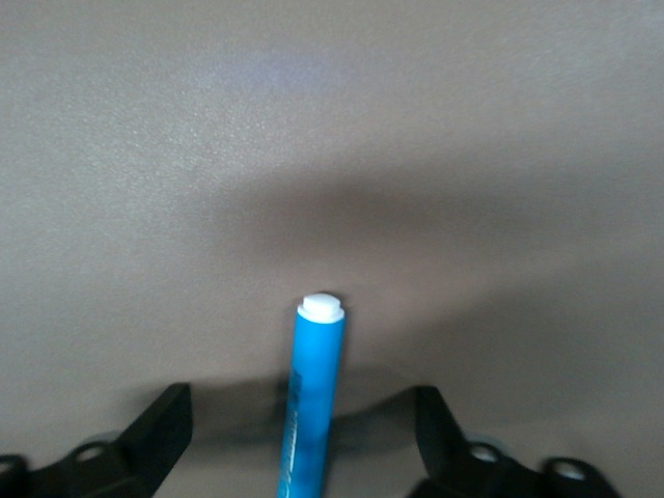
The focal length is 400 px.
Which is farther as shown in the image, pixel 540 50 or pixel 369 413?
pixel 369 413

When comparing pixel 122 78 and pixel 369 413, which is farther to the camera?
pixel 369 413

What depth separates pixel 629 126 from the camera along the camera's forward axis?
5.10 inches

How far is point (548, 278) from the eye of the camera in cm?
13.8

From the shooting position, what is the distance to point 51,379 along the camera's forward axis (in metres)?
0.143

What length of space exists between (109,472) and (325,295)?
76mm

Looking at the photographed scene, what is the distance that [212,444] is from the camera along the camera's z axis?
14.8 centimetres

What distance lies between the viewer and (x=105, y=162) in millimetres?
129

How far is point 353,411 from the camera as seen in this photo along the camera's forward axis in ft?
0.479

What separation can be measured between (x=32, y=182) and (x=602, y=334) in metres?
0.202

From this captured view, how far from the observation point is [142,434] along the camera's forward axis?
0.116m

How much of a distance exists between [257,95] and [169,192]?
4.3 centimetres

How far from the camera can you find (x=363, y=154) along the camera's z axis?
0.427ft

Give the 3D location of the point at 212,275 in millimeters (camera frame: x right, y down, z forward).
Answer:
(-42, 8, 137)

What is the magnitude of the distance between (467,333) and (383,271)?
3.8cm

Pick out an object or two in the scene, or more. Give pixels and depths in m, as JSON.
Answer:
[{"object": "blue marker", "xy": [312, 416], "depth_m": 0.134}]

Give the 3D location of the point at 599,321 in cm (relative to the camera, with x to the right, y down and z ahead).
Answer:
(9.4, 2.5, 14.1)
